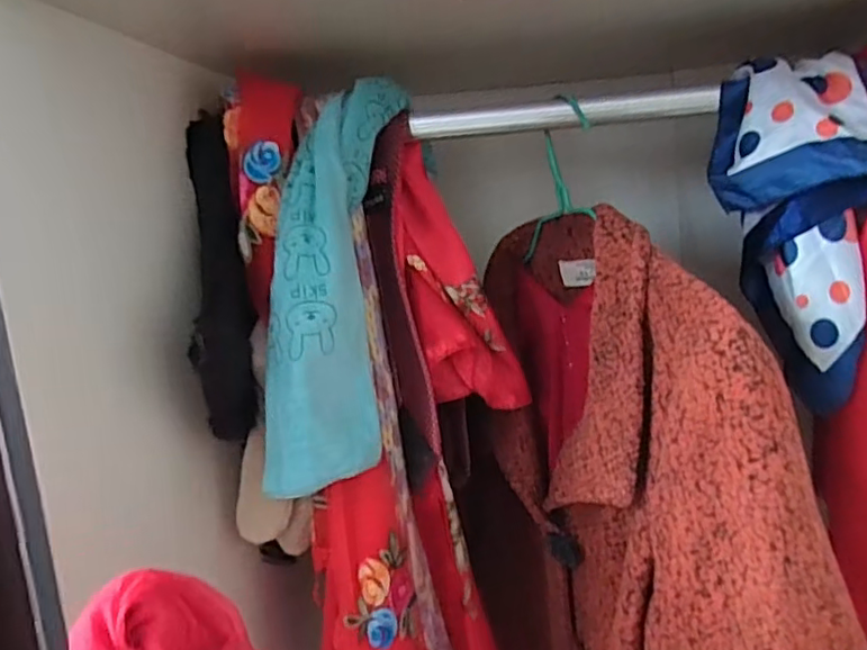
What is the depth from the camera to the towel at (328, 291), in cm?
52.9
